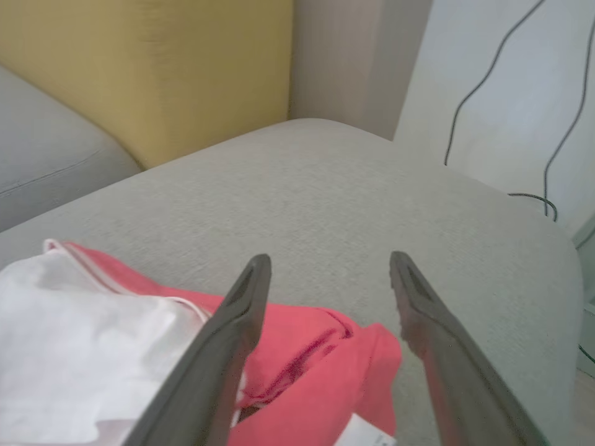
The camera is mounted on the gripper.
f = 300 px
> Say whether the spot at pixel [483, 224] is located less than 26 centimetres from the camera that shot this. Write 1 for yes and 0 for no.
0
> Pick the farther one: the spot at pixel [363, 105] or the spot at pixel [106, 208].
the spot at pixel [363, 105]
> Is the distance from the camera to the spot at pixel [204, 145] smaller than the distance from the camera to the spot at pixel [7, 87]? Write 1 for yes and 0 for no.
1
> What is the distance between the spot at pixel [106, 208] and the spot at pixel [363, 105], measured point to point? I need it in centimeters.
49.2 centimetres
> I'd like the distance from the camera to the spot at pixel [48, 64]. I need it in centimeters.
58.5 centimetres
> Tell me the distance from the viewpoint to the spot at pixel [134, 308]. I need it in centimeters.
16.7 centimetres
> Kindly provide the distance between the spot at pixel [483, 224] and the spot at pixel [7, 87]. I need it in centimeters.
89.9 centimetres
